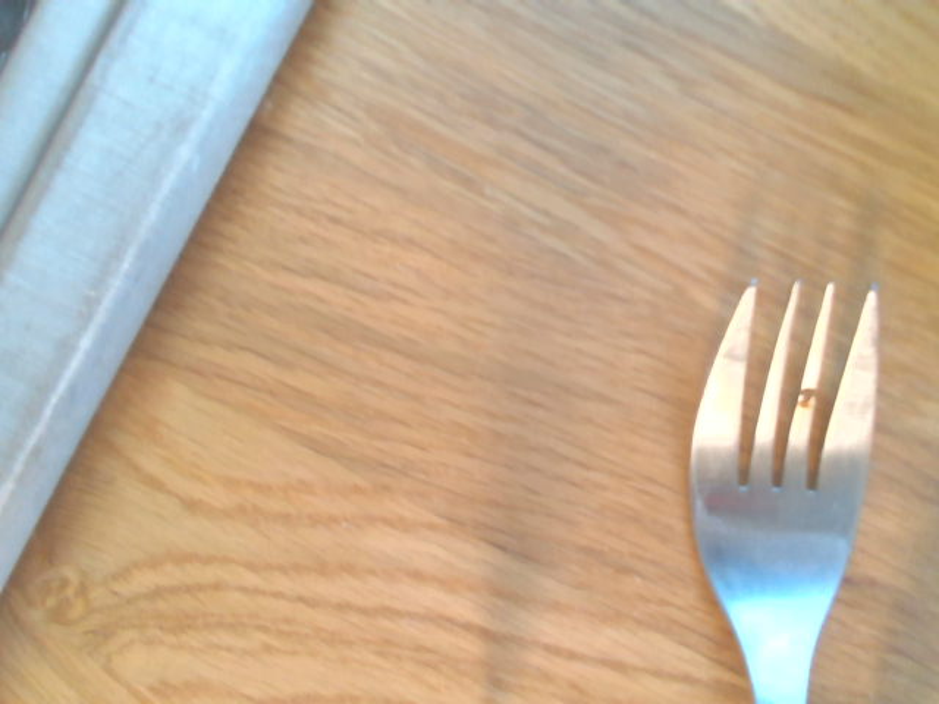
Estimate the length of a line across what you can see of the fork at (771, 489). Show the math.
Real size: about 3.2 cm
Opposite edges: (692, 480), (861, 500)
Size in pixels = sqrt((861 - 692)^2 + (500 - 480)^2) = 170 px
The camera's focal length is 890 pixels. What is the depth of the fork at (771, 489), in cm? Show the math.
Distance from the camera = focal length * real size / size in pixels = 890 * 3.2 / 170 = 16.8 cm
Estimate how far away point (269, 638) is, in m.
0.170
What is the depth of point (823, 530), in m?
0.170
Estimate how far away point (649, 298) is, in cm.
17.0
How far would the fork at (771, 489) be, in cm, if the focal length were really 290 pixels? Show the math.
Distance from the camera = focal length * real size / size in pixels = 290 * 3.2 / 170 = 5.5 cm
